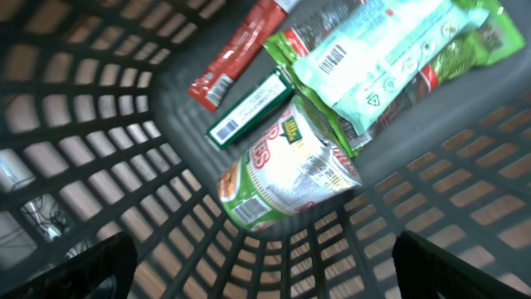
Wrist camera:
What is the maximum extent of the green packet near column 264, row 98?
96 millimeters
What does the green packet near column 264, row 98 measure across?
27 millimeters
